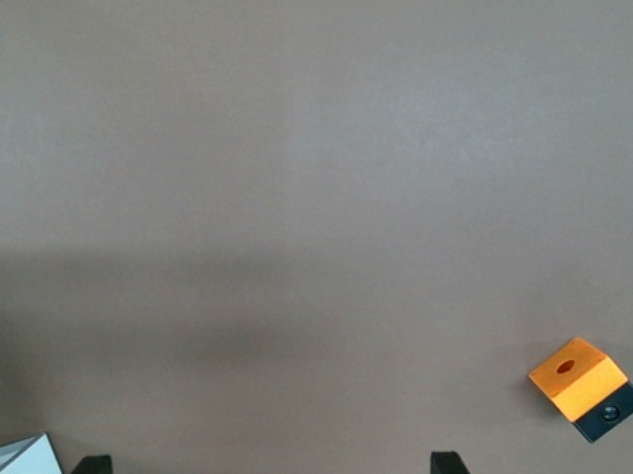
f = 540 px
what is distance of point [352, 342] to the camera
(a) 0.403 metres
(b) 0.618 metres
b

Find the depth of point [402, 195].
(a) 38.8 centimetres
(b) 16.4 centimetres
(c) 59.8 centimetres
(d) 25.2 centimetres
c

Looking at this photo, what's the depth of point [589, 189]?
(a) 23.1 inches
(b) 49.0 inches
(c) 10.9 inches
a

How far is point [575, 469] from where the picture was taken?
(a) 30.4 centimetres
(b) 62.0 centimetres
b

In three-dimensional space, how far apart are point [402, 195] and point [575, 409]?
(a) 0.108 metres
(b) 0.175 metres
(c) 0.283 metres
c

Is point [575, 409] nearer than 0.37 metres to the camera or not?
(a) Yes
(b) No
b

